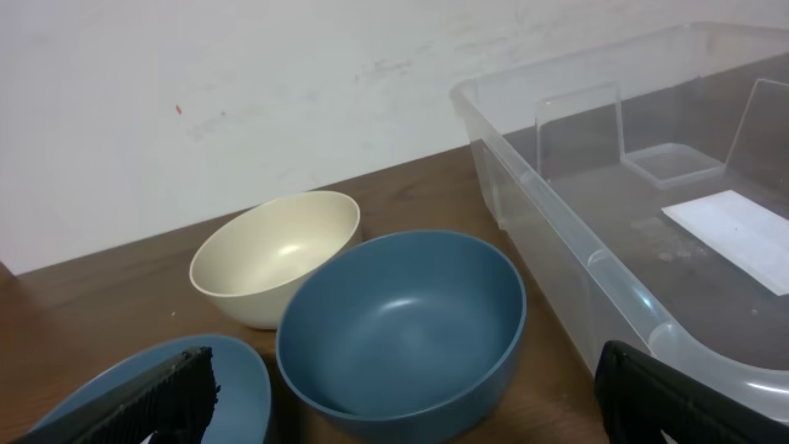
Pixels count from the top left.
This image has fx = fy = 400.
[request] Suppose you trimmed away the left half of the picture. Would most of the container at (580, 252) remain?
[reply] yes
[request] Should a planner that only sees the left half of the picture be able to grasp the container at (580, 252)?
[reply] no
